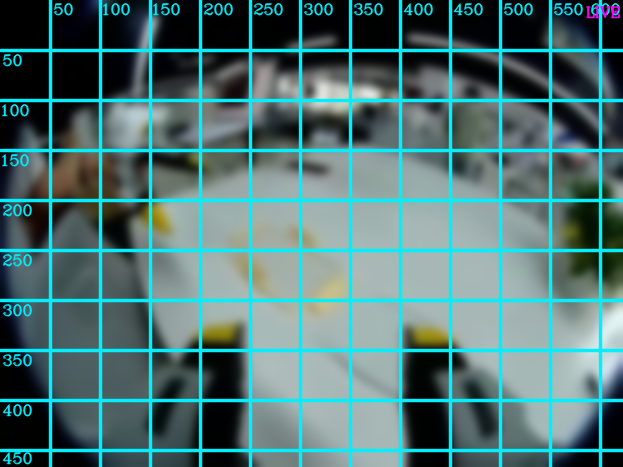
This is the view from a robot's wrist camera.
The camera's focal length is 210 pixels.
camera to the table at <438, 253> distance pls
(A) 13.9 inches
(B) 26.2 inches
A

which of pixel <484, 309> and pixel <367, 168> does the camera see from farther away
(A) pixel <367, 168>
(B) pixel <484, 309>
A

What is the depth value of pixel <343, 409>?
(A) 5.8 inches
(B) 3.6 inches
A

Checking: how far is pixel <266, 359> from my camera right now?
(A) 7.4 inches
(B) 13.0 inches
A

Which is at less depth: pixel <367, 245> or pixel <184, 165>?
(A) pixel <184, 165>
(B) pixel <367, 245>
A

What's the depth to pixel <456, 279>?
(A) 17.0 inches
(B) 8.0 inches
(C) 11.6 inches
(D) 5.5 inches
C

